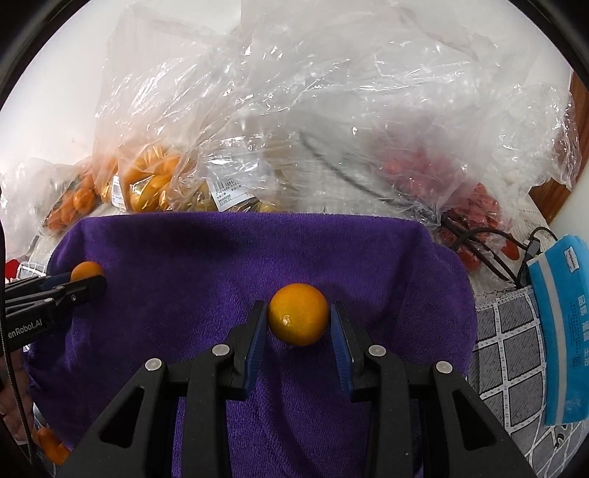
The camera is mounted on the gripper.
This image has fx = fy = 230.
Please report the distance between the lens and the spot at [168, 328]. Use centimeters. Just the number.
13.2

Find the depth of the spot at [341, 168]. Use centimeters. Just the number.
14.4

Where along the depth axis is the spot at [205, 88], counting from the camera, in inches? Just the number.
5.7

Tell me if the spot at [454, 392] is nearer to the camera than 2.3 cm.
No.

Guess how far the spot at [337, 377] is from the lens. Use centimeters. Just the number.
11.2

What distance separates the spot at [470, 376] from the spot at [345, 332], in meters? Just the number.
0.111

